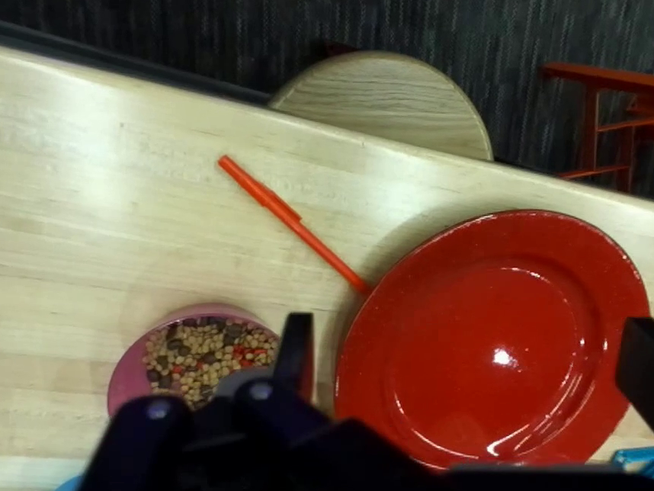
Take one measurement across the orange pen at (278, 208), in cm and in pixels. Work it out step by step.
True size ~ 13.4 cm
Edges: (221, 157), (369, 290)
Apparent size = sqrt((369 - 221)**2 + (290 - 157)**2) = 199 px
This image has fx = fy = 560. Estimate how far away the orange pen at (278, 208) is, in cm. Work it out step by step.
Depth = focal length * true size / apparent size = 560 * 13.4 / 199 = 37.7 cm
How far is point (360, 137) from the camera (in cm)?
36.7
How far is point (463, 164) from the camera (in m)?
0.39
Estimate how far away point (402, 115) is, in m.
0.72
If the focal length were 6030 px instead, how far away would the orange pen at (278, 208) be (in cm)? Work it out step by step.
Depth = focal length * true size / apparent size = 6030 * 13.4 / 199 = 406.0 cm
